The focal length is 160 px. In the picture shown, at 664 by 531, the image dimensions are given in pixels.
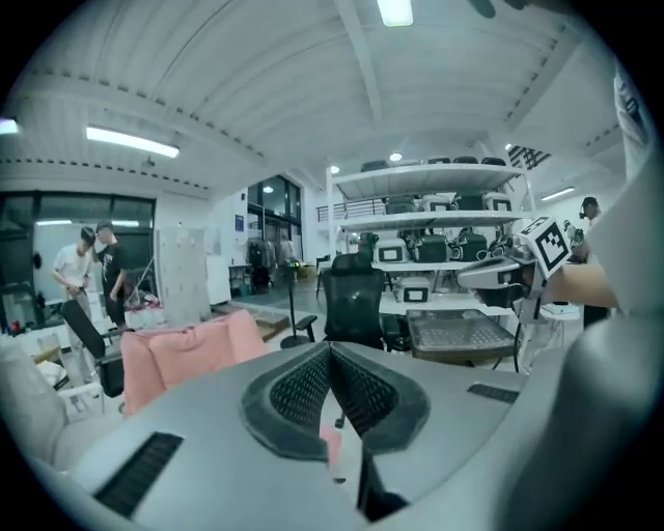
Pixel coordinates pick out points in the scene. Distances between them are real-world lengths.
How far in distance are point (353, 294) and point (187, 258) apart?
3030 millimetres

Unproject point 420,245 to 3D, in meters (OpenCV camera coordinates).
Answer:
(0.841, -0.187, 1.281)

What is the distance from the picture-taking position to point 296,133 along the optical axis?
1747 millimetres

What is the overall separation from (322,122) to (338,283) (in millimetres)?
2023

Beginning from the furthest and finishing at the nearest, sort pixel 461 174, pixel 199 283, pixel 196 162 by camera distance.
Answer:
pixel 199 283 → pixel 196 162 → pixel 461 174

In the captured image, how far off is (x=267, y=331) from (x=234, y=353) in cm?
163.0

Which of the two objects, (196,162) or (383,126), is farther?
(196,162)

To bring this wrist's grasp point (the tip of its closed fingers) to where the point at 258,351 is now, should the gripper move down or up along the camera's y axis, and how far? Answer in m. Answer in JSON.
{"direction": "down", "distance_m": 0.328}

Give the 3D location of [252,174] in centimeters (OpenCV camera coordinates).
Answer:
(-137.0, -166.7, 244.5)

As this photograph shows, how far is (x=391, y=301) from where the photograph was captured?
1489 millimetres

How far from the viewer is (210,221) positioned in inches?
119.08

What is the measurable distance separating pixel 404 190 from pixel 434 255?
0.819 meters

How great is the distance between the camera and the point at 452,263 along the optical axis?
1.070m

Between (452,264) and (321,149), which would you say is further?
(321,149)

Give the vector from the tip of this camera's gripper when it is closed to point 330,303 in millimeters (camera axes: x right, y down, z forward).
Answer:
(14, 267, 1190)

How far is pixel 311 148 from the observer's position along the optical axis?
1.970m

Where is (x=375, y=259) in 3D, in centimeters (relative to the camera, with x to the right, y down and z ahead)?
(47.5, -6.1, 152.4)

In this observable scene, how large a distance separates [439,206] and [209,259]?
3.822 meters

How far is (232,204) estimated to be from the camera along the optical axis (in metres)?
3.611

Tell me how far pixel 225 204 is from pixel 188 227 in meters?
1.309

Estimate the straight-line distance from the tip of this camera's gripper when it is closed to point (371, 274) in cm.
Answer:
118.8

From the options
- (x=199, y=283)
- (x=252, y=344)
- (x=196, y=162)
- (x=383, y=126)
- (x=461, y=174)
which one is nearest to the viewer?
(x=252, y=344)

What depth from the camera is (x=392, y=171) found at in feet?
3.881

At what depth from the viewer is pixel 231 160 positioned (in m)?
2.079

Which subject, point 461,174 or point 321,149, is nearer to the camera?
point 461,174

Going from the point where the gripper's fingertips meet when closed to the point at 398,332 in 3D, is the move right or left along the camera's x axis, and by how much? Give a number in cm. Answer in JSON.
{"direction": "right", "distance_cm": 38.5}

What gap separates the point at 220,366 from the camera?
548mm
